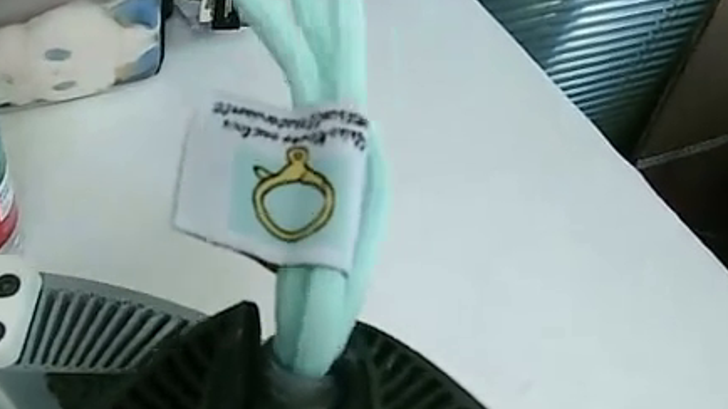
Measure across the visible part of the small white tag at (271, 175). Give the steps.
Actual size ~ 2.4 cm
Edges: (263, 261), (278, 109)
Size in the image = sqrt((278 - 263)**2 + (261 - 109)**2) = 153 px
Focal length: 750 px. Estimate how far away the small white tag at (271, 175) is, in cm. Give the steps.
Distance from the camera = focal length * actual size / size in the image = 750 * 2.4 / 153 = 11.8 cm
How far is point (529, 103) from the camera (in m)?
0.591
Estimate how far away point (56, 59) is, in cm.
46.9
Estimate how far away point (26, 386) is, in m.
0.144
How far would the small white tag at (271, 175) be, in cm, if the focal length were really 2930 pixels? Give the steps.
Distance from the camera = focal length * actual size / size in the image = 2930 * 2.4 / 153 = 46.0 cm
